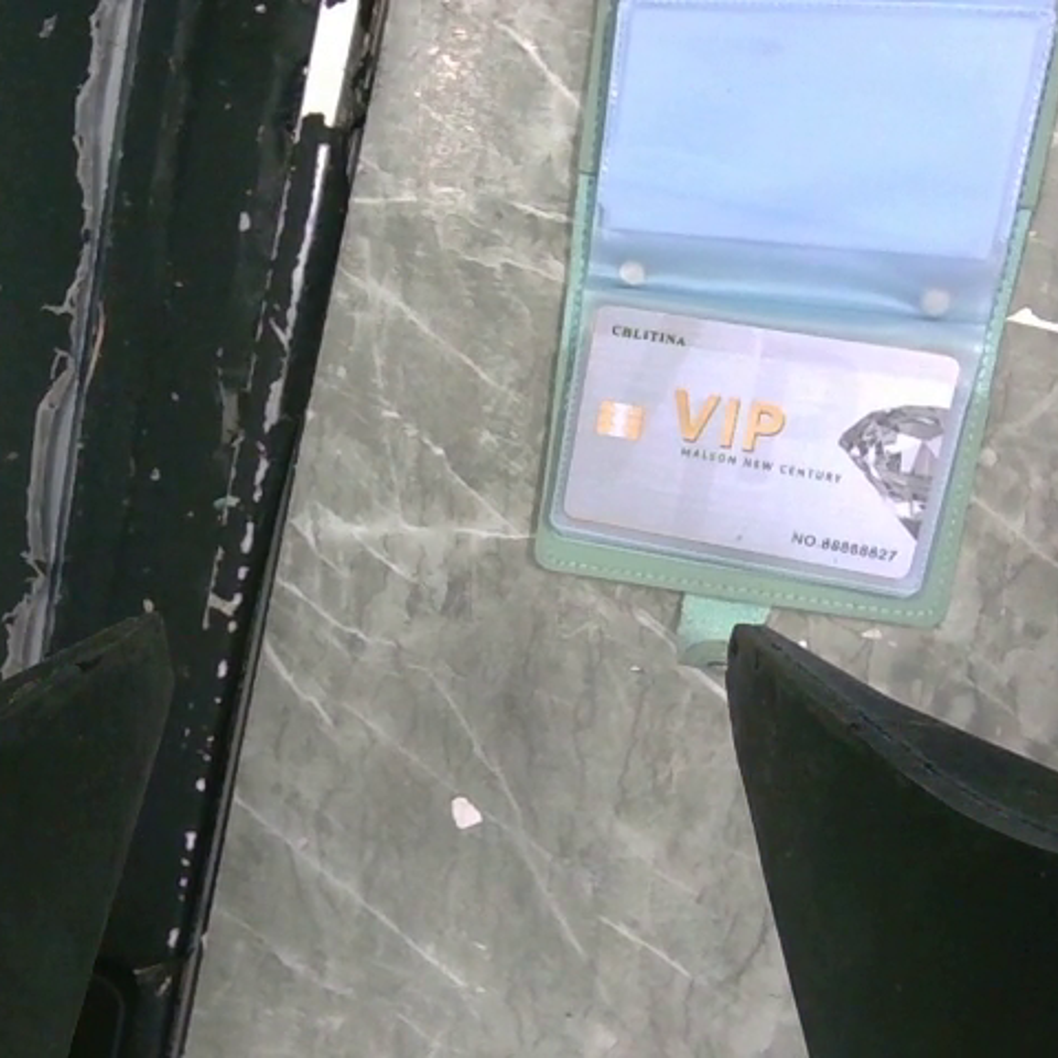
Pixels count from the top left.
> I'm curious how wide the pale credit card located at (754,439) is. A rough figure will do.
Around 5 cm
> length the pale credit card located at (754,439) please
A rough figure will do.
Around 9 cm
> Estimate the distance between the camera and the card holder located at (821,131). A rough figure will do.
Around 22 cm
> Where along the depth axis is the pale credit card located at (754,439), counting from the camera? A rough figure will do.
Around 23 cm
